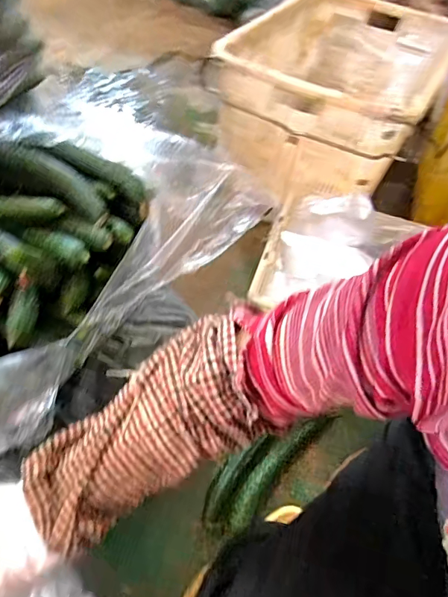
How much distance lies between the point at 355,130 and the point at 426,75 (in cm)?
45.9

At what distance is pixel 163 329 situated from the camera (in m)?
0.66

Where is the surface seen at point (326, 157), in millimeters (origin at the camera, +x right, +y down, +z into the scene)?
(236, -330, 1000)

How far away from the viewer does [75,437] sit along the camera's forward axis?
358mm

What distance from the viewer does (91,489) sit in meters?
0.32

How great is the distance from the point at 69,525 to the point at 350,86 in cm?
146.1

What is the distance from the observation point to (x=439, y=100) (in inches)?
44.17

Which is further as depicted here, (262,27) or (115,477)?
(262,27)

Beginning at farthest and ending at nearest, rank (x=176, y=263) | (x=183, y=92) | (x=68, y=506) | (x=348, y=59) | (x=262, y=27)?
(x=183, y=92) → (x=348, y=59) → (x=262, y=27) → (x=176, y=263) → (x=68, y=506)

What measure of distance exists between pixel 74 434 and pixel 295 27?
1315 mm

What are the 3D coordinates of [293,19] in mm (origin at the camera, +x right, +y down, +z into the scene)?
(195, -799, 1213)

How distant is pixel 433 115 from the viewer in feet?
4.12

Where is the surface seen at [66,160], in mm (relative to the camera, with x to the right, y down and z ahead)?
(-210, -183, 554)

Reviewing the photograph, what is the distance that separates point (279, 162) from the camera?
1065 millimetres

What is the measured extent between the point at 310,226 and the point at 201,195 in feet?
1.25

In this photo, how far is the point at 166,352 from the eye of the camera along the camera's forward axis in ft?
1.11

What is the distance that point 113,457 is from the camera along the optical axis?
32.4 cm

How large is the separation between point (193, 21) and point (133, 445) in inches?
87.23

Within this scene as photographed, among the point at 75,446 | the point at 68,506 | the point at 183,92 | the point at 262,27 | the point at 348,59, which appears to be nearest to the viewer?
the point at 68,506

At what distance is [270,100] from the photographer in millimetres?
938

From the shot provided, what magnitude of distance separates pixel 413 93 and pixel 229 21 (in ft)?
3.84

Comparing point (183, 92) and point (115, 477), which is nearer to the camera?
point (115, 477)

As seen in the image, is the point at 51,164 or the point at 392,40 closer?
the point at 51,164
